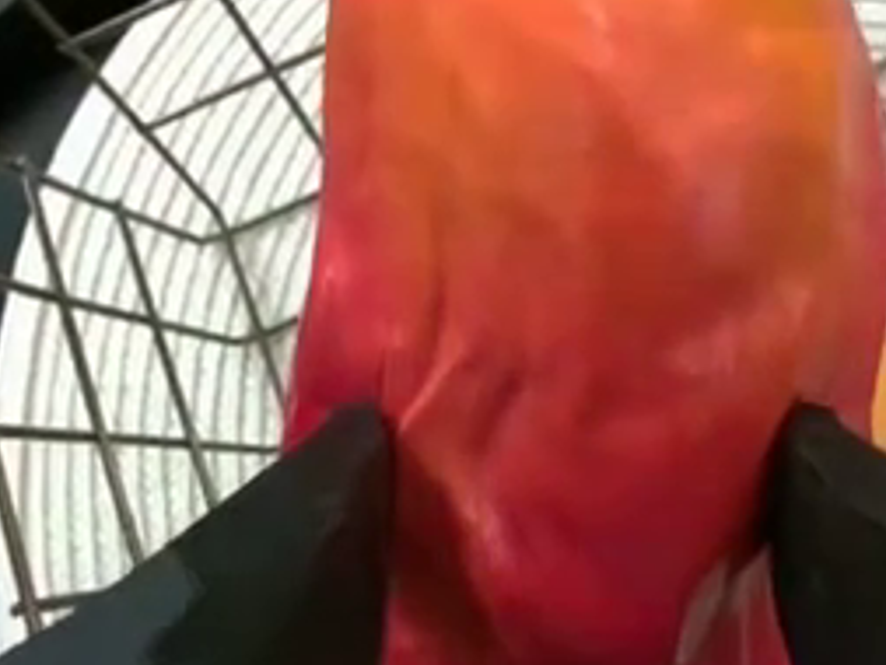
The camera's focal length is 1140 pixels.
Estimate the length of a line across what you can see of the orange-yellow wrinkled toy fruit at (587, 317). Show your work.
Real size ~ 5.3 cm
Edge pixels: (312, 289), (883, 349)
Size in pixels = sqrt((883 - 312)**2 + (349 - 289)**2) = 574 px
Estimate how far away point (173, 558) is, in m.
0.074
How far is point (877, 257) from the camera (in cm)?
10.2
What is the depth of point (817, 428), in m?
0.098
